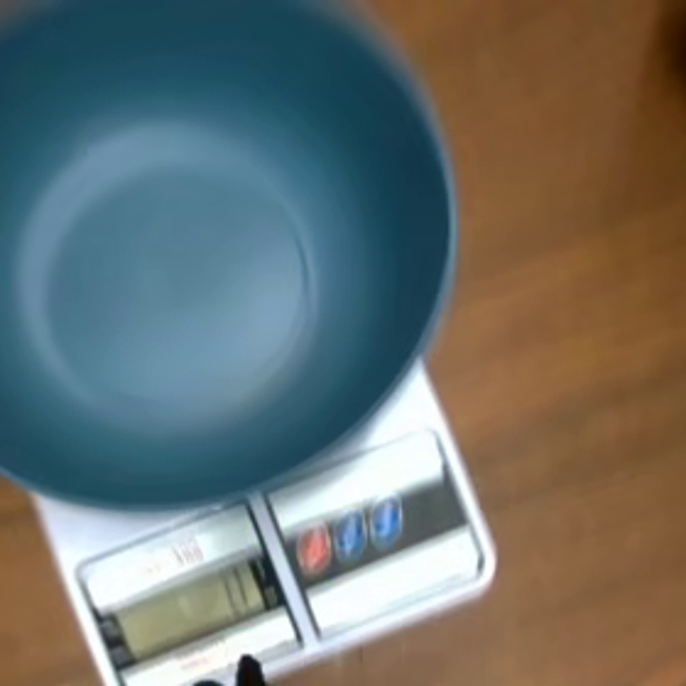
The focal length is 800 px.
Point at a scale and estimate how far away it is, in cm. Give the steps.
Location: (285, 574)
Endpoints: (76, 617), (464, 472)
Size in pixels = √((464 - 76)² + (617 - 472)²) = 414 px
Physical size ≈ 15.1 cm
Distance = focal length × physical size / size in pixels = 800 × 15.1 / 414 = 29.2 cm
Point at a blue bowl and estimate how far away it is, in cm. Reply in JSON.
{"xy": [165, 211], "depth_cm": 28.8}
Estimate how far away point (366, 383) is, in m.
0.24
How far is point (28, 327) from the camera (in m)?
0.28
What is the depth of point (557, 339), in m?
0.32
